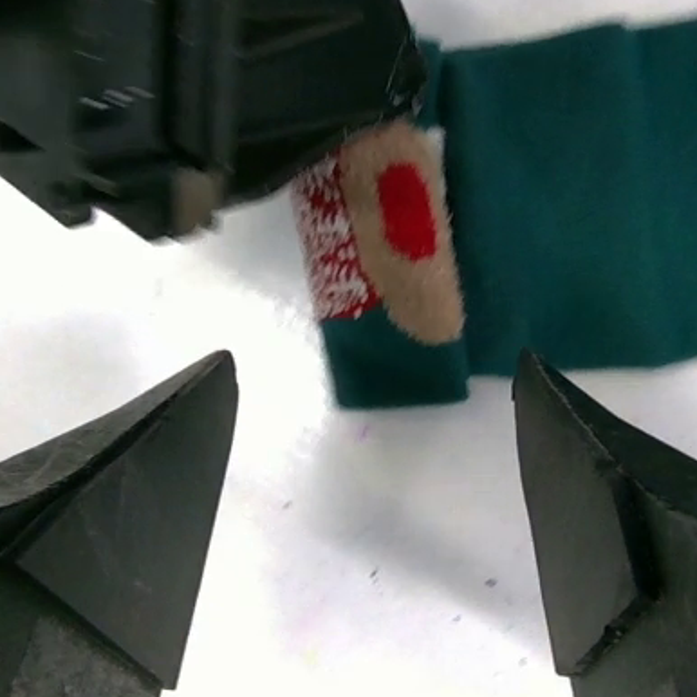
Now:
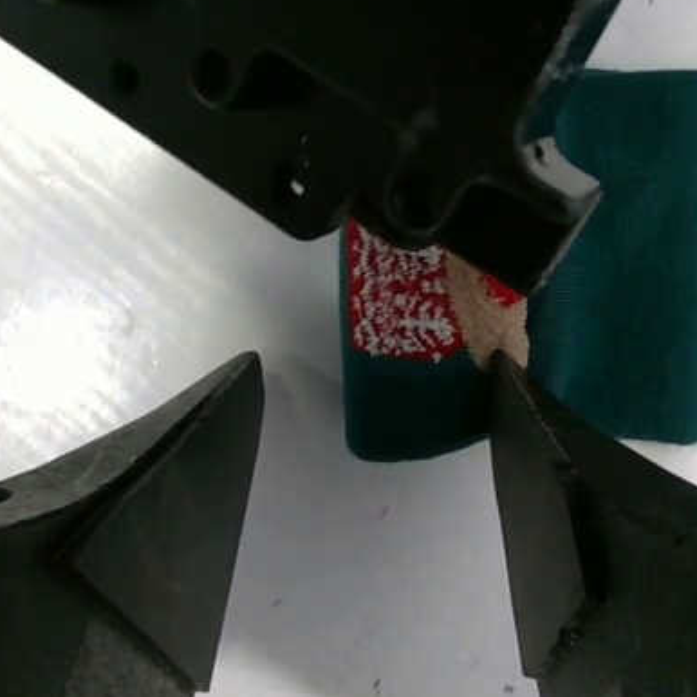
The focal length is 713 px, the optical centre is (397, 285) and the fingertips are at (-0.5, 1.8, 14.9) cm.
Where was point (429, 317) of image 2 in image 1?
[347, 279]
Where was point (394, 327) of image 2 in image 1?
[326, 293]
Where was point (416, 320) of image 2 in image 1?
[339, 284]
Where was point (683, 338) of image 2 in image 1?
[637, 271]
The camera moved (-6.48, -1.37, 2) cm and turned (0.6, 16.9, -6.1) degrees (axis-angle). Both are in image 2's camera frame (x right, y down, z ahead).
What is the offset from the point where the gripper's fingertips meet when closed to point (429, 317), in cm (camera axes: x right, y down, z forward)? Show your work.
In image 1: (347, 279)
Lens distortion: small
Corrected for the turn = (347, 279) rotated by (-0.6, -16.9, 6.1) degrees = (126, 269)
Disparity in x = 126 - 429 = -303 px
Pixels from centre = 126 - 397 = -271 px
Depth = (focal length × move right - pixels from centre × move ahead) / disparity = (713 × (-6.48) - (-271) × 2) / (-303) = (-4620.24 - (-542)) / (-303) = -4078.24 / (-303) = 13.5 cm
Right of the camera = (x - centre x) × depth / focal length = (429 - 397) × 13.5 / 713 = 0.6 cm
Down from the camera = (y - centre y) × depth / focal length = (317 - 285) × 13.5 / 713 = 0.6 cm
From the fingertips = (right, down, depth) - fingertips = (0.6, 0.6, 13.5) - (-0.5, 1.8, 14.9) = (1.1, -1.2, -1.4) cm
Between the fingers? no
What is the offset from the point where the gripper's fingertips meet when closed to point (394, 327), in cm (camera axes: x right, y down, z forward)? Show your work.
In image 1: (326, 293)
Lens distortion: small
Corrected for the turn = (326, 293) rotated by (-0.6, -16.9, 6.1) degrees = (100, 281)
Disparity in x = 100 - 394 = -294 px
Pixels from centre = 100 - 397 = -297 px
Depth = (focal length × move right - pixels from centre × move ahead) / disparity = (713 × (-6.48) - (-297) × 2) / (-294) = (-4620.24 - (-594)) / (-294) = -4026.24 / (-294) = 13.7 cm
Right of the camera = (x - centre x) × depth / focal length = (394 - 397) × 13.7 / 713 = -0.1 cm
Down from the camera = (y - centre y) × depth / focal length = (327 - 285) × 13.7 / 713 = 0.8 cm
From the fingertips = (right, down, depth) - fingertips = (-0.1, 0.8, 13.7) - (-0.5, 1.8, 14.9) = (0.4, -1.0, -1.2) cm
Between the fingers? maybe
